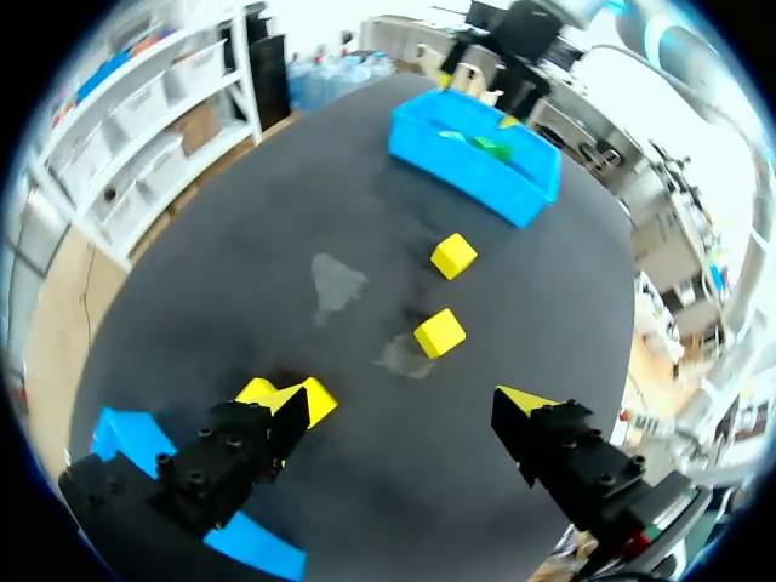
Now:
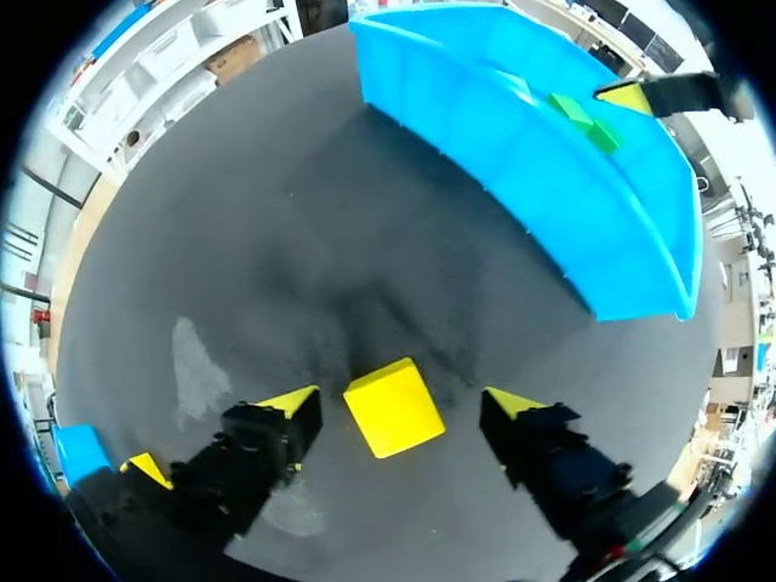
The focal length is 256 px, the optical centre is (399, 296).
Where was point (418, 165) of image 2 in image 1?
[425, 180]
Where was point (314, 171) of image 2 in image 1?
[379, 184]
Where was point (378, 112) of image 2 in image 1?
[399, 158]
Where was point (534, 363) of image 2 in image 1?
[499, 249]
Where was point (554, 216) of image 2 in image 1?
[488, 188]
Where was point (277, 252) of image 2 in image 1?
[375, 217]
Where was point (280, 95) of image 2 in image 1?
[333, 144]
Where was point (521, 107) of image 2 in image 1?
[469, 150]
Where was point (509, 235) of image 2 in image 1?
[471, 203]
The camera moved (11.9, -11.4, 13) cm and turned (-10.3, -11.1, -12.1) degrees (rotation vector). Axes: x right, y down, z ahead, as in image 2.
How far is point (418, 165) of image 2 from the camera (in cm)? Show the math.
In image 1: (425, 180)
Lens distortion: too large to triangulate
Depth ≈ 14.4 cm
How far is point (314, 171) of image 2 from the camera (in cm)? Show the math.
In image 1: (379, 184)
Lens distortion: too large to triangulate
Depth ≈ 13.9 cm
